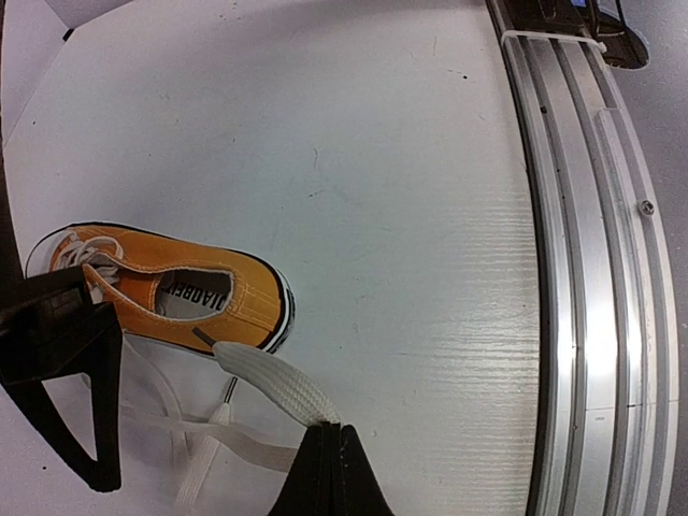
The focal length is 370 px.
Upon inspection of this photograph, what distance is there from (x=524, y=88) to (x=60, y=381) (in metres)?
0.446

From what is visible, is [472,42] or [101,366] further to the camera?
[472,42]

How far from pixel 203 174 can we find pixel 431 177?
0.572ft

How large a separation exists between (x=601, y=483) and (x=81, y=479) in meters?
0.365

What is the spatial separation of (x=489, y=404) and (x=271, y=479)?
0.134 m

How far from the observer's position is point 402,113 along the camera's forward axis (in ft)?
0.841

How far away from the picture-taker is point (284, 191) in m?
0.252

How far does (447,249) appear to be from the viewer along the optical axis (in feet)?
0.704

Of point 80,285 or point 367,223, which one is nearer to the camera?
point 80,285

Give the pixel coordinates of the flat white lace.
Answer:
(271, 378)

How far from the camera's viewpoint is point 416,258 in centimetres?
21.7

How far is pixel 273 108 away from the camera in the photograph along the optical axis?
0.932ft

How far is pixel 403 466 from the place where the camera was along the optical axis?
177mm

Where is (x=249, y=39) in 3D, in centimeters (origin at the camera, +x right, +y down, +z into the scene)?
(-8.8, -22.0, 33.0)

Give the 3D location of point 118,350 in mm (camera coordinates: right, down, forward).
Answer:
(-90, 42, 131)

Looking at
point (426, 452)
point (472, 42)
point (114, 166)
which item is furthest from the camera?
point (114, 166)

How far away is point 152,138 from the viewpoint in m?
0.308

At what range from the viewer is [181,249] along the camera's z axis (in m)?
0.195
